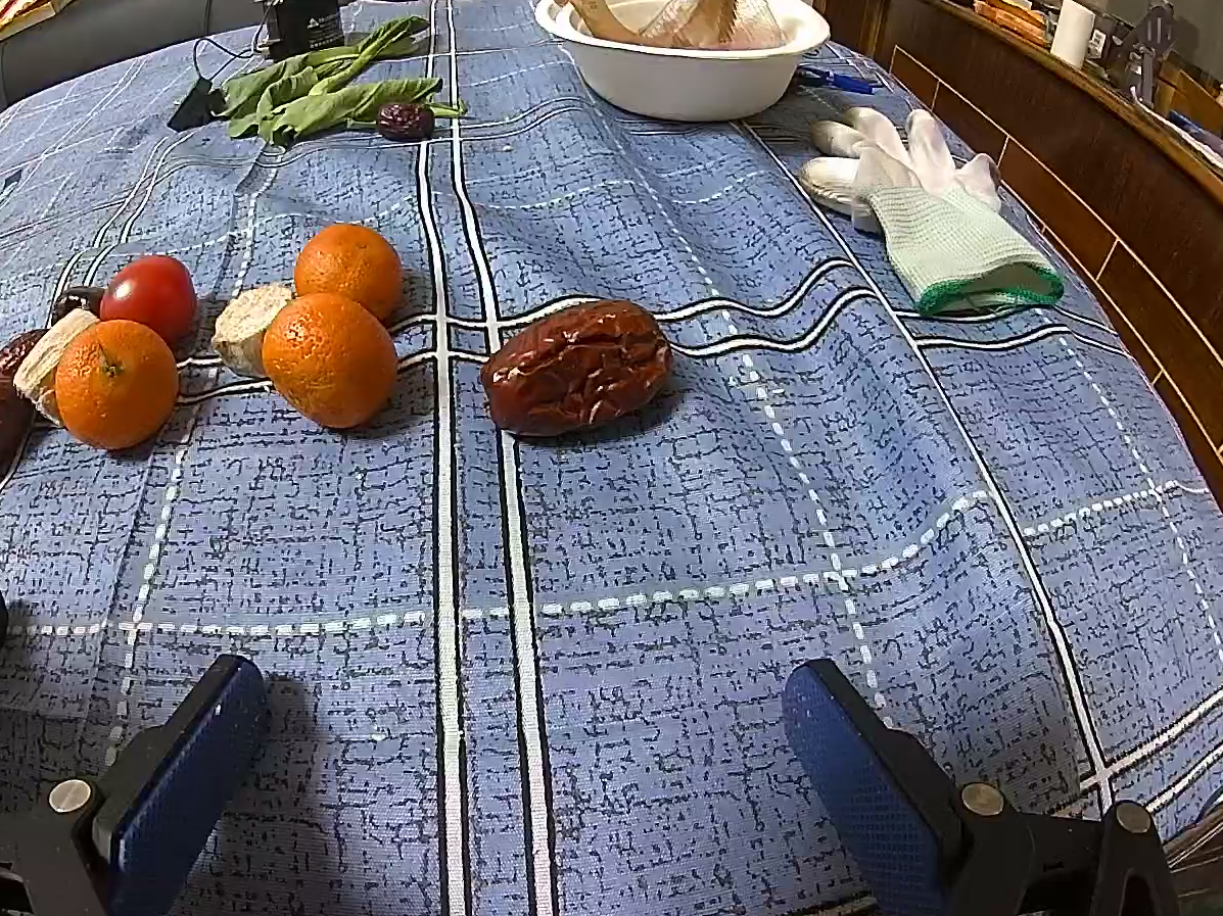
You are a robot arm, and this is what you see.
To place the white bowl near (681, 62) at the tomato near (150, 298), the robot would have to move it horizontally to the left in the image.
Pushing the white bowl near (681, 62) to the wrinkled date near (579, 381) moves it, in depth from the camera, closer
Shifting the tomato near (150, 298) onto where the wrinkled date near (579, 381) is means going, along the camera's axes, 0.12 metres to the right, 0.03 metres down and 0.02 metres back.
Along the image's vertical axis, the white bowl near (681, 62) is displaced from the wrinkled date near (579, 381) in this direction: up.
